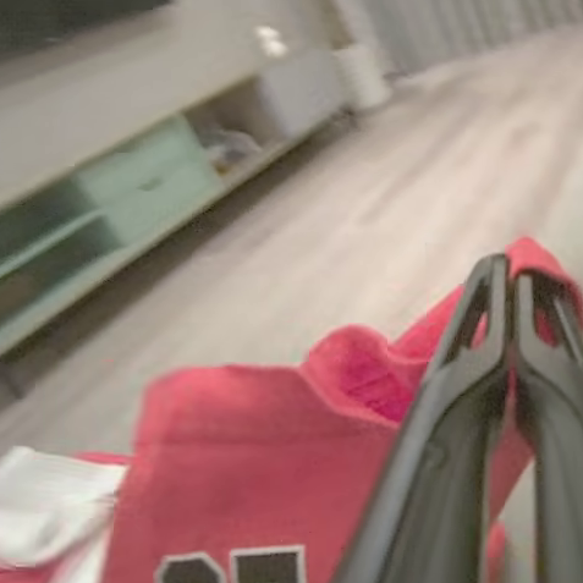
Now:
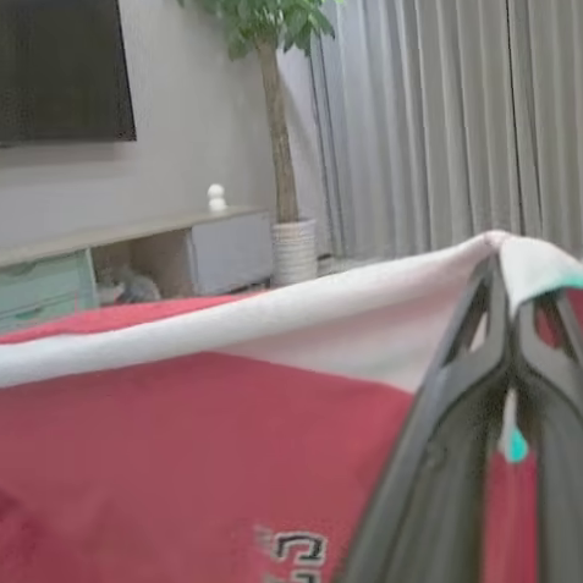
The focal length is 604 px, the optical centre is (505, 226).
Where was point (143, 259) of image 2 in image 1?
[228, 116]
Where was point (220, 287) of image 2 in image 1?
[304, 127]
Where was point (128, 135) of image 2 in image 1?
out of view
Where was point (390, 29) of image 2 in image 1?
out of view
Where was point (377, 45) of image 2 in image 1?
out of view
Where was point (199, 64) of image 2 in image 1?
out of view
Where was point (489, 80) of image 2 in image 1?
out of view
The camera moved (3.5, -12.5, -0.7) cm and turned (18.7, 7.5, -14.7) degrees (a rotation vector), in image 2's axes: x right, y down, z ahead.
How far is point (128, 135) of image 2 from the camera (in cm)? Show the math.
Same point in image 1: out of view, so can't triangulate
Depth ≈ 268.0 cm
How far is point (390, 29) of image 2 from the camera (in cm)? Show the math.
Same point in image 1: out of view, so can't triangulate
Depth ≈ 389.2 cm
